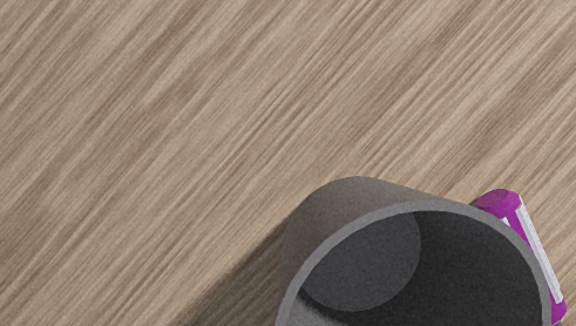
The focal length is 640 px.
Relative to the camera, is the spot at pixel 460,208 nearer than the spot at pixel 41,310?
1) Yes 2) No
1
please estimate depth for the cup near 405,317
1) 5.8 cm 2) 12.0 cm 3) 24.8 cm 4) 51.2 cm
3
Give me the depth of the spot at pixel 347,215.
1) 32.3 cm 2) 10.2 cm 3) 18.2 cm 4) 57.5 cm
3
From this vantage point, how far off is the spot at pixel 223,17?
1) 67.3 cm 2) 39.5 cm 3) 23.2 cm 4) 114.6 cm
3
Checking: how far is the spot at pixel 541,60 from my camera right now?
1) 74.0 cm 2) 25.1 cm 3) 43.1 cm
2
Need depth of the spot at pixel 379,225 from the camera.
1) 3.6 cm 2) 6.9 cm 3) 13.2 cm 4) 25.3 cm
4
